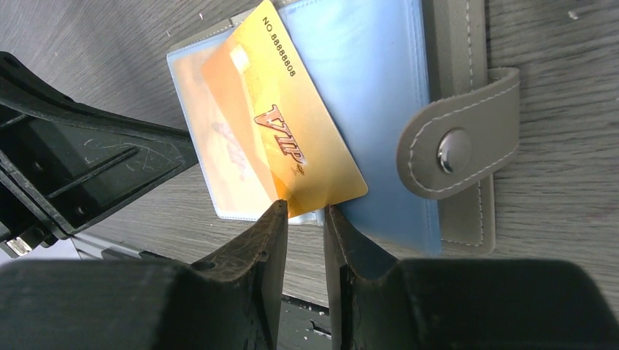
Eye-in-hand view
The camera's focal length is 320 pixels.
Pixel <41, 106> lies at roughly 155 mm from the camera.
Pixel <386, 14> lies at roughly 94 mm from the camera.
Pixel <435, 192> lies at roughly 76 mm from the camera.
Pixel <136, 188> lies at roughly 181 mm from the camera.
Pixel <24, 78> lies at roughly 170 mm from the camera.
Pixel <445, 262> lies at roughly 35 mm from the camera.
